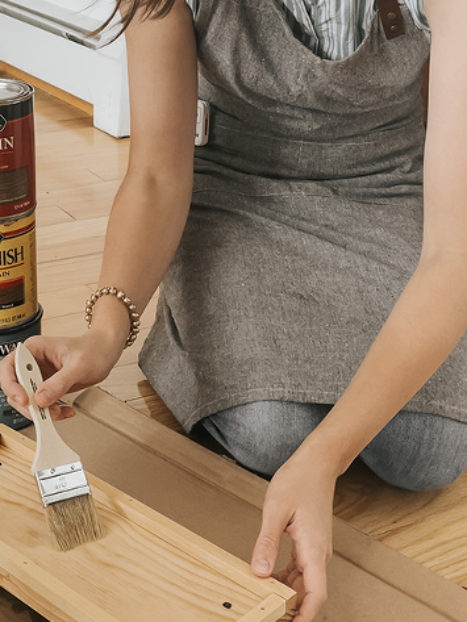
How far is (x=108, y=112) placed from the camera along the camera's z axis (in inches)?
85.4

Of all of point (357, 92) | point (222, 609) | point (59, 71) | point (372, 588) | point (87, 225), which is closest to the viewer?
point (222, 609)

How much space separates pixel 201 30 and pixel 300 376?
1.26 feet

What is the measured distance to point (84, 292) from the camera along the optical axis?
1508 millimetres

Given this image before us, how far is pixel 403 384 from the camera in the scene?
0.87m

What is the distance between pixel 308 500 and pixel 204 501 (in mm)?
270

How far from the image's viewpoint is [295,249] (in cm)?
117

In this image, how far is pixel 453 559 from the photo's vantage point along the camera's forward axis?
1.04m

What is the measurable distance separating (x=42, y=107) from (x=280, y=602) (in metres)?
1.76

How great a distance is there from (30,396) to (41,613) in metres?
0.17

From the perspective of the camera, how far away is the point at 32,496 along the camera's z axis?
0.93 metres

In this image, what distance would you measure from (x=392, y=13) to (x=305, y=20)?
0.11 metres

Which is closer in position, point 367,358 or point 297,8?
point 367,358

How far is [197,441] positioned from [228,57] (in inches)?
16.1

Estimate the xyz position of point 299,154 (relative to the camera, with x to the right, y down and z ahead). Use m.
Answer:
(0.07, -0.17, 1.21)

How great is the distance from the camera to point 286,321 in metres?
1.12

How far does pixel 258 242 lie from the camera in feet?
3.90

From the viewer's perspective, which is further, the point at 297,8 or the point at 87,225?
the point at 87,225

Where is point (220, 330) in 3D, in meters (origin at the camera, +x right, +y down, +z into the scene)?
(-0.01, 0.02, 1.14)

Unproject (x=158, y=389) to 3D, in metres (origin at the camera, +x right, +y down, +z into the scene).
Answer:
(-0.08, 0.09, 1.21)

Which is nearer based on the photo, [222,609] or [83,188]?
[222,609]

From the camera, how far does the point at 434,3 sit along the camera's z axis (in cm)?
97

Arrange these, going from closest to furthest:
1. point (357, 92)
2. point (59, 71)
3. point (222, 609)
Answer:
point (222, 609) → point (357, 92) → point (59, 71)
